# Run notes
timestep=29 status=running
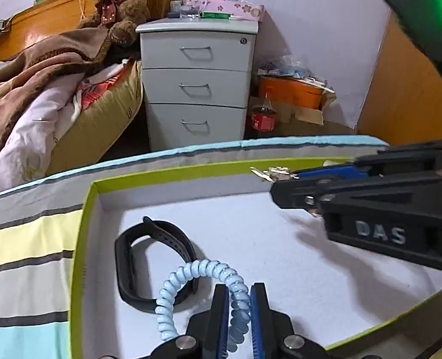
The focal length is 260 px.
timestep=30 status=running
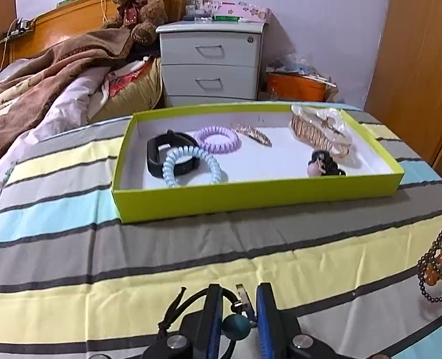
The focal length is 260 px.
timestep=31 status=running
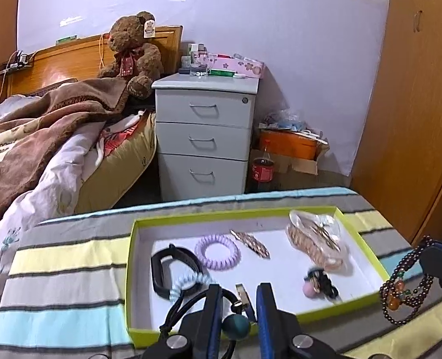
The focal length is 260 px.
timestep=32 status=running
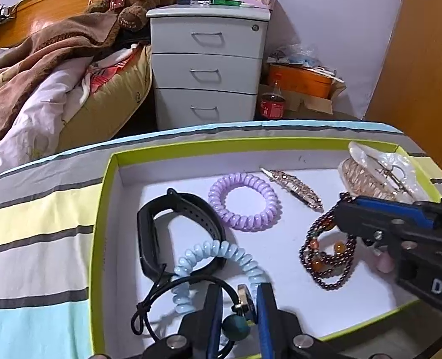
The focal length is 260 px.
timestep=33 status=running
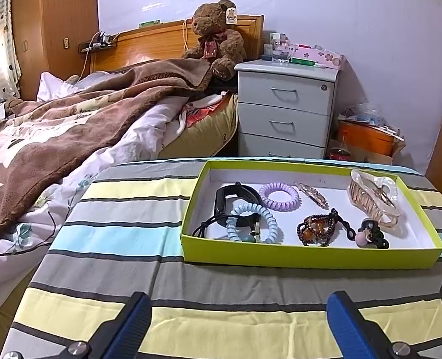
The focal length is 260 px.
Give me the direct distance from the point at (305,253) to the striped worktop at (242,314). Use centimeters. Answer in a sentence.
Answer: The striped worktop at (242,314) lies at a distance from the point at (305,253) of about 7.7 centimetres.
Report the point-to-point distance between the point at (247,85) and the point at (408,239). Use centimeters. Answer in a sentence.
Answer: As the crow flies, the point at (247,85) to the point at (408,239) is 90.3 centimetres.
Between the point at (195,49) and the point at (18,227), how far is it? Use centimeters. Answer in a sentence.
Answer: The point at (18,227) and the point at (195,49) are 112.0 centimetres apart.
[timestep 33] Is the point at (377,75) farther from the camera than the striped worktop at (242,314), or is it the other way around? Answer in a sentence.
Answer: Looking at the point at (377,75) and the striped worktop at (242,314), the one further back is the point at (377,75).
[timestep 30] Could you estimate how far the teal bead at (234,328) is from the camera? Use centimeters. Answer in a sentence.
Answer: The teal bead at (234,328) appears at a camera distance of 10.3 centimetres.
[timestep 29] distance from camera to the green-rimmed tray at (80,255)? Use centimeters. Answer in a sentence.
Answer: Relative to the camera, the green-rimmed tray at (80,255) sits at a depth of 14.3 centimetres.
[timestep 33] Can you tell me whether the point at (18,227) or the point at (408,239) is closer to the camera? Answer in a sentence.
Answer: Between the point at (18,227) and the point at (408,239), the one that comes first in depth is the point at (408,239).
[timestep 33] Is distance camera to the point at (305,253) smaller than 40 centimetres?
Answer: yes
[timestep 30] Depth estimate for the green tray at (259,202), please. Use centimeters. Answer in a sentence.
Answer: The green tray at (259,202) lies at roughly 21.3 centimetres from the camera.
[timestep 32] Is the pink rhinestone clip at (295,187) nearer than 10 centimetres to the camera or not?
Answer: no
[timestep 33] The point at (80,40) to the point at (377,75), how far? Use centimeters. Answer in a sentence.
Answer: In the real scene, the point at (80,40) and the point at (377,75) are separated by 213.9 centimetres, point to point.
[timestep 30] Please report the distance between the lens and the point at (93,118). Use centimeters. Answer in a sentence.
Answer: The distance from the camera to the point at (93,118) is 69.9 centimetres.
